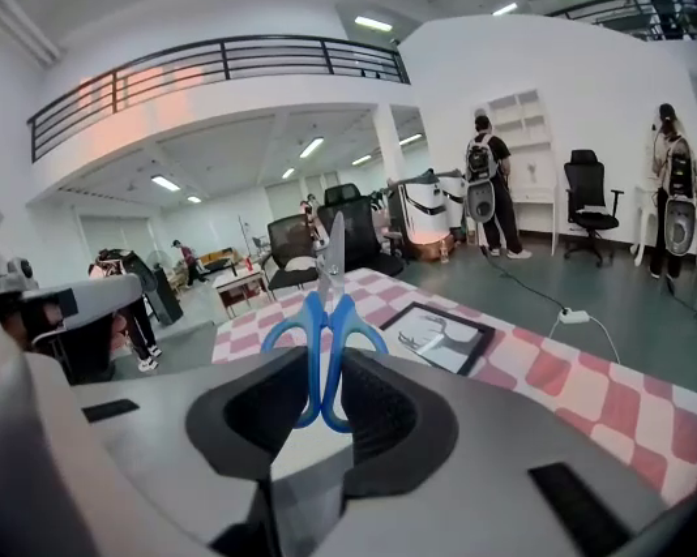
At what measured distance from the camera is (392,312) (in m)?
0.511

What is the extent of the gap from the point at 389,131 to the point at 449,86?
4.014ft

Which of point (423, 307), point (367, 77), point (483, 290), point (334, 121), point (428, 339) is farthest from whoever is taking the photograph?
point (334, 121)

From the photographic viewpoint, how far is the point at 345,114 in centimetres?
296.5

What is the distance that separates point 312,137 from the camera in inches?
145.03

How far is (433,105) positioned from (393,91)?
0.707m

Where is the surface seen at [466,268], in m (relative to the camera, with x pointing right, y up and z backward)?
(1.358, 0.094, -2.141)

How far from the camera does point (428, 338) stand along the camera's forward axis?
38.7 cm

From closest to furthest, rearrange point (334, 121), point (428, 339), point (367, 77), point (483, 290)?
point (428, 339), point (483, 290), point (367, 77), point (334, 121)

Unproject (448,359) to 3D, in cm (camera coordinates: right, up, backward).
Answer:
(17.5, -14.3, -32.7)

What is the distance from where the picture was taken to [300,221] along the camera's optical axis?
1996mm

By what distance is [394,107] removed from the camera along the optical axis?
8.599 ft

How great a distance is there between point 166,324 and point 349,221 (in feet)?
13.007

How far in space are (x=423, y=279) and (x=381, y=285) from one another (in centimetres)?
168.4

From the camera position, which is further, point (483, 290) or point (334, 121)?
point (334, 121)

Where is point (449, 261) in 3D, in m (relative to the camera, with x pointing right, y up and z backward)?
(1.278, 0.192, -2.392)

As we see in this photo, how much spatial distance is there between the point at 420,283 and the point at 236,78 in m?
3.257

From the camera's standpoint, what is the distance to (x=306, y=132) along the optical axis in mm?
3309

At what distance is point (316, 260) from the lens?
6.067 feet

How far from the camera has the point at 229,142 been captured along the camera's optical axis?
8.598 ft

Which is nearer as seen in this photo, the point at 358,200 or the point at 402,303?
the point at 402,303

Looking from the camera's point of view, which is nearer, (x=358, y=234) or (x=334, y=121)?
(x=358, y=234)
